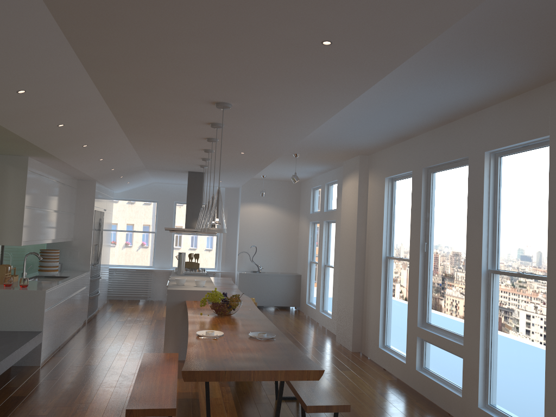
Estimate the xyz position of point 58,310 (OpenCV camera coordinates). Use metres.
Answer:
(-2.67, 1.24, 5.88)

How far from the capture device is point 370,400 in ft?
15.1

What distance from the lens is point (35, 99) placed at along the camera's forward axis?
10.9 feet

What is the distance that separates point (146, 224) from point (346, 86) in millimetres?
8230

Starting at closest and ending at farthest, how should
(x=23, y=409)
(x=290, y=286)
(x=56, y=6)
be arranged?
(x=56, y=6)
(x=23, y=409)
(x=290, y=286)

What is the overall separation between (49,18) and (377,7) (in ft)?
5.03

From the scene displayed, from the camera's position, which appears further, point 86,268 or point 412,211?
point 86,268

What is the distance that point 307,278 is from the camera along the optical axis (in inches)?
377

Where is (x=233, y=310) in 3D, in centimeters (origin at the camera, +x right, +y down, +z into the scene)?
(-45, 101, 479)

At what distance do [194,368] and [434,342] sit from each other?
271cm

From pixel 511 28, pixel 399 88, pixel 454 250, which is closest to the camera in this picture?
pixel 511 28

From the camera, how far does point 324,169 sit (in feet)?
27.1

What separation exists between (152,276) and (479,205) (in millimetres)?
7725

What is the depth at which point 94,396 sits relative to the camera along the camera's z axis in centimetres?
436

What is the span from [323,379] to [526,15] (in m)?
2.93

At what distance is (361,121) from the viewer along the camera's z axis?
477 centimetres

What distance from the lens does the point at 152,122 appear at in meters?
4.48

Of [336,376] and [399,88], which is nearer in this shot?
[399,88]

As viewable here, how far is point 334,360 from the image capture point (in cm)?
608

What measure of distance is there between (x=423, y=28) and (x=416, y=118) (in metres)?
2.43

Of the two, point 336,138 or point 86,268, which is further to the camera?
point 86,268

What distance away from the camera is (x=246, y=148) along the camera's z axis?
559 cm

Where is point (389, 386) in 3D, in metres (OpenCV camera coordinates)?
(1.17, 1.88, 5.08)
